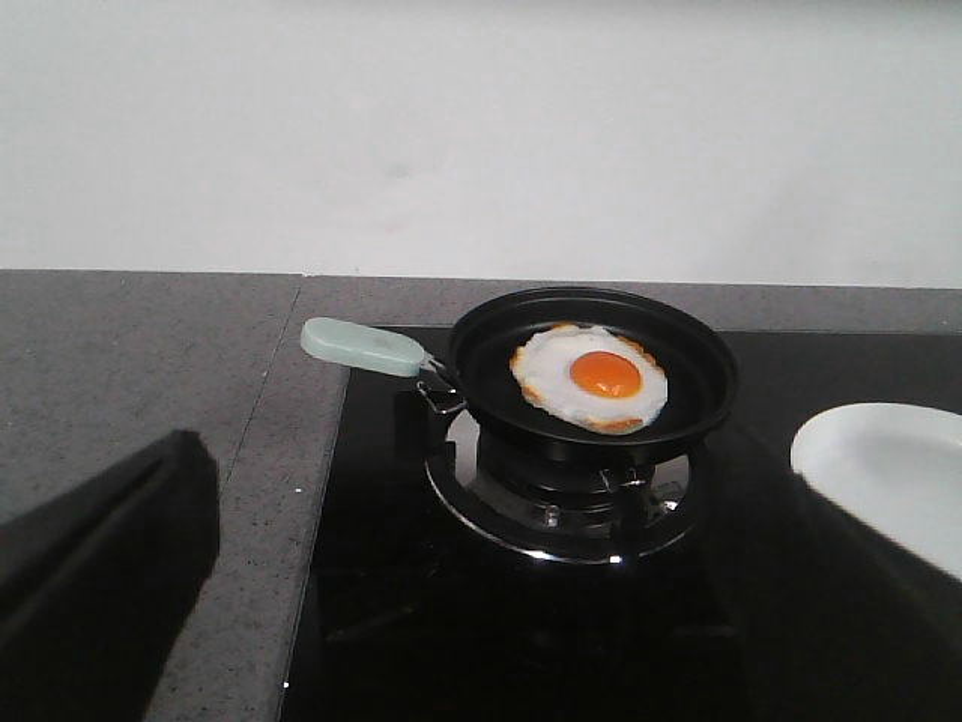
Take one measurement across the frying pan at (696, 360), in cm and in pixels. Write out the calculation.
Actual size ≈ 23.0 cm
Edges: (305, 347), (735, 390)
Size in pixels = sqrt((735 - 305)^2 + (390 - 347)^2) = 432 px
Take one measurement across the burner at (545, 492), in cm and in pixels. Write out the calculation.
Actual size ≈ 15.8 cm
Edges: (427, 473), (695, 518)
Size in pixels = sqrt((695 - 427)^2 + (518 - 473)^2) = 272 px
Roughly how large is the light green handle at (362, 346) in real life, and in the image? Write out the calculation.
Actual size ≈ 6.4 cm
Edges: (303, 333), (424, 361)
Size in pixels = sqrt((424 - 303)^2 + (361 - 333)^2) = 124 px
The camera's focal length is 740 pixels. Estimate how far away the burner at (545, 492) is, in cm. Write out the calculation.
Distance = focal length * actual size / size in pixels = 740 * 15.8 / 272 = 43.0 cm
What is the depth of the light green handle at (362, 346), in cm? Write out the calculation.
Distance = focal length * actual size / size in pixels = 740 * 6.4 / 124 = 38.2 cm
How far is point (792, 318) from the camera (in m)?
0.666
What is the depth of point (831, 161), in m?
0.662
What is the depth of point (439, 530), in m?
0.415
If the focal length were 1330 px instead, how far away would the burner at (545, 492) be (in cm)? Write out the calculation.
Distance = focal length * actual size / size in pixels = 1330 * 15.8 / 272 = 77.3 cm
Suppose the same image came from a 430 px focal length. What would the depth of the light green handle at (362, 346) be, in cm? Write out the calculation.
Distance = focal length * actual size / size in pixels = 430 * 6.4 / 124 = 22.2 cm
